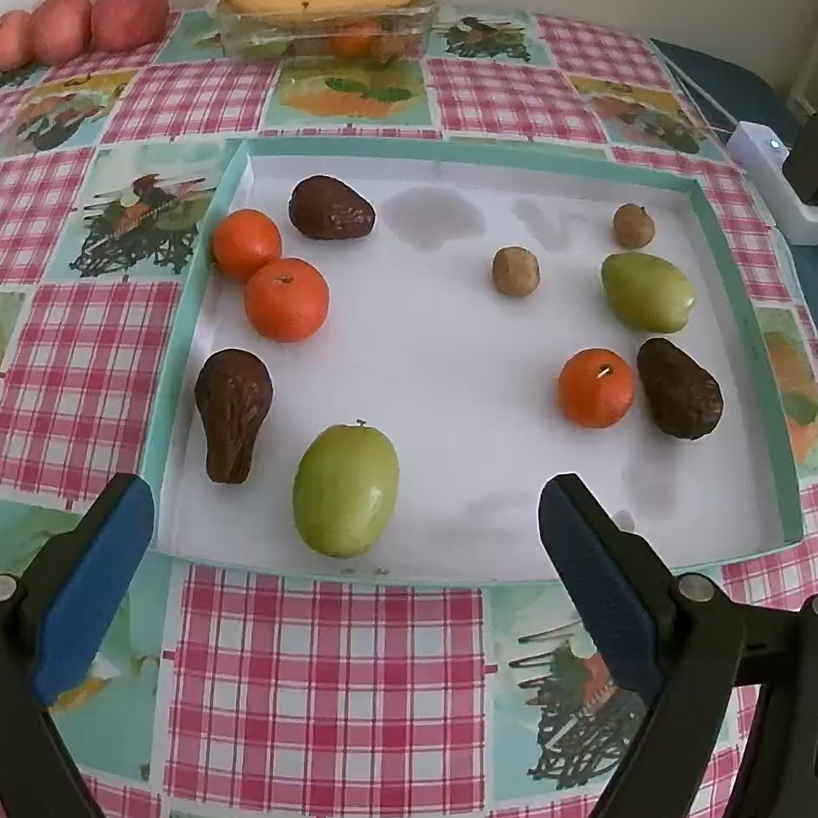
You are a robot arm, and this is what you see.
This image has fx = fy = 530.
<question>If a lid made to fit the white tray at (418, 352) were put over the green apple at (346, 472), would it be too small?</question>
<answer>no</answer>
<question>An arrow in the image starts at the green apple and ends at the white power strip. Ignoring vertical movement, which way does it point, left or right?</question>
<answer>right</answer>
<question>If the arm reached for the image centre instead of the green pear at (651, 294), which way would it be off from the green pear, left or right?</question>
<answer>left</answer>
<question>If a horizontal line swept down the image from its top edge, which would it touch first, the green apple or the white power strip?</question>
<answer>the white power strip</answer>
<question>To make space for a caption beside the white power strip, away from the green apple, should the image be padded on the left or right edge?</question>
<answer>right</answer>
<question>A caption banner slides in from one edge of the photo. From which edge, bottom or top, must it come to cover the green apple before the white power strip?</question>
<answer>bottom</answer>
